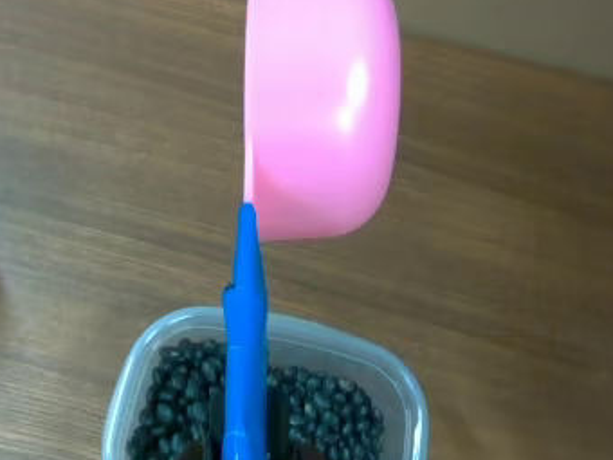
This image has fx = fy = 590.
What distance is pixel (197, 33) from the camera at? 0.48 metres.
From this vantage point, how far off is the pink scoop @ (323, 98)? 0.13 metres.
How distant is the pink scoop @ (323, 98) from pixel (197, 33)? 0.38 metres.
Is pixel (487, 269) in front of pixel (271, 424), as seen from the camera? No.
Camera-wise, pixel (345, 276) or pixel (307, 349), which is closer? Pixel (307, 349).
